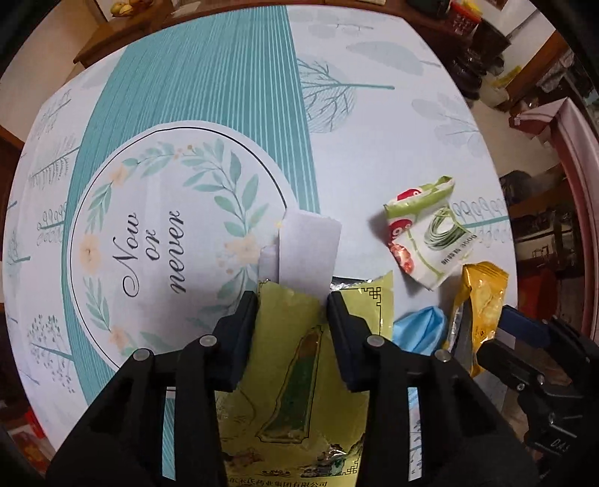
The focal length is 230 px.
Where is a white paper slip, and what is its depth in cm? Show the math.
Position in the image: (309, 255)
Endpoints: (279, 250), (335, 262)
Apparent span = √((335 − 279)² + (262 − 250)²) = 57 px
True span ≈ 3.0 cm
Distance = focal length × true span / apparent span = 230 × 3.0 / 57 = 12.1 cm
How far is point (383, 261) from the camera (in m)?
0.14
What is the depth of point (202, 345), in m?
0.07
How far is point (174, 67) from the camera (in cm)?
17.4
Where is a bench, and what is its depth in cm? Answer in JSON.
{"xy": [374, 124], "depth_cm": 16.3}
